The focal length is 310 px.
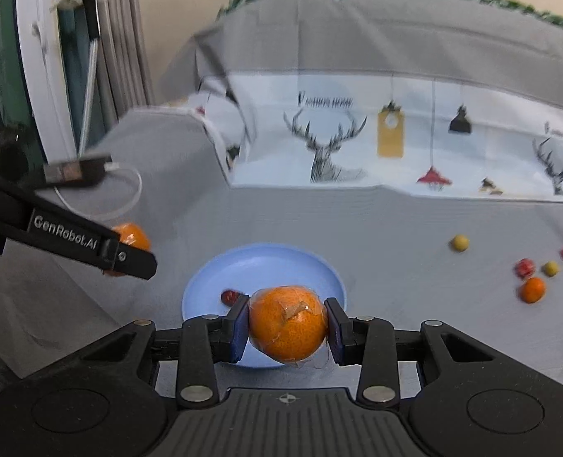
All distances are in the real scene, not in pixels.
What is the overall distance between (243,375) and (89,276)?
0.216m

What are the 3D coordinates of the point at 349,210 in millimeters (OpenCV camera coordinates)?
(123, -33, 551)

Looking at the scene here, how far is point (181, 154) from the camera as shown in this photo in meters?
0.511

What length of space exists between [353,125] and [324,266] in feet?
1.333

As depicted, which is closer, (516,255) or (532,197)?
(516,255)

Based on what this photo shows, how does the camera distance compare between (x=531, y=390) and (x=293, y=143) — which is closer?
(x=531, y=390)

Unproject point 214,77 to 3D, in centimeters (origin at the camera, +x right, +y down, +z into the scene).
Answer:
(-17.2, -38.5, 70.9)

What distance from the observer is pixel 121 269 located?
13.5 cm

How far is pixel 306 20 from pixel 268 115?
0.843 ft

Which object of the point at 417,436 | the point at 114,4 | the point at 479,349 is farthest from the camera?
the point at 114,4

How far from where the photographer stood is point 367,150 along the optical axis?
0.672 m

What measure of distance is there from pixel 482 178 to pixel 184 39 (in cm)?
98.4

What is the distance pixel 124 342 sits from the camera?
3.10 inches

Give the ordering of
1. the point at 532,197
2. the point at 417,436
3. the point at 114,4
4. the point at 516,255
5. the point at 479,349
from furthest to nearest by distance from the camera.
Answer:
the point at 114,4 → the point at 532,197 → the point at 516,255 → the point at 479,349 → the point at 417,436

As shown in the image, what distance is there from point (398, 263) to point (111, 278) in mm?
397

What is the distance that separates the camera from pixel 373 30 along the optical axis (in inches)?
22.55

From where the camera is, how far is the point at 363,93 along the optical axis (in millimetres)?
637

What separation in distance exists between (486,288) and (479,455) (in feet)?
1.401

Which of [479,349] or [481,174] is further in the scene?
[481,174]

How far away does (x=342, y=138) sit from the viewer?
0.684 metres

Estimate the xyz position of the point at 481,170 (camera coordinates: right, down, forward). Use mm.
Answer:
(460, -136, 600)

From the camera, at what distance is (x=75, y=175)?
0.351 meters

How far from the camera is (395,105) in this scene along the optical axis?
0.625 m
